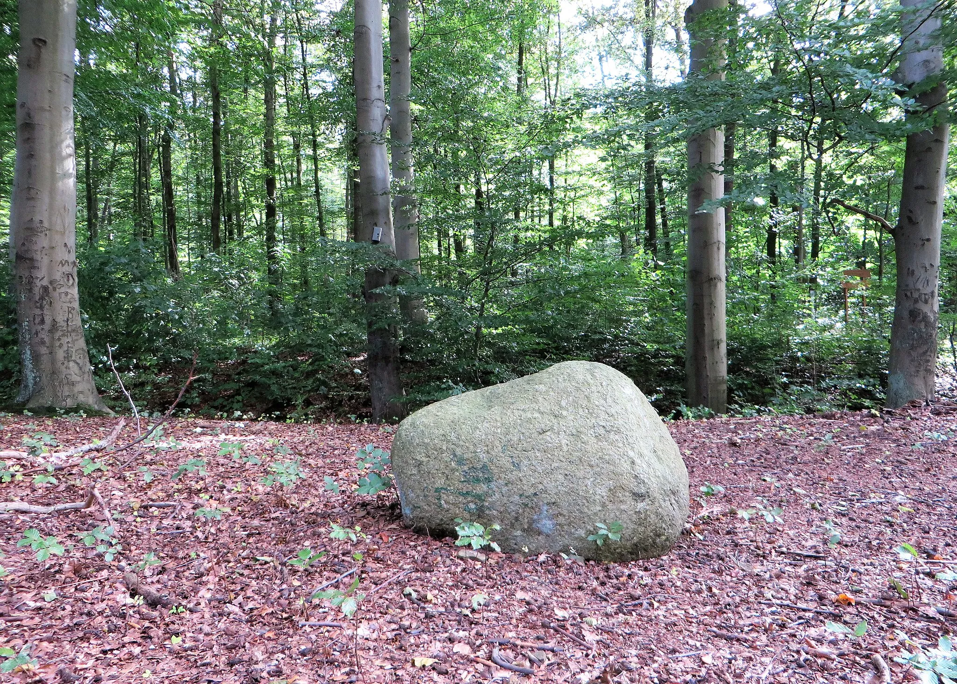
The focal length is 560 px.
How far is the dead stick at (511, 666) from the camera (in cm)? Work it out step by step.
Endpoints: (492, 649), (532, 674)
Real span: about 17.2 cm
Apparent span = sqrt((532 - 492)^2 + (674 - 649)^2) = 47 px
Depth = focal length * real span / apparent span = 560 * 17.2 / 47 = 204.9 cm
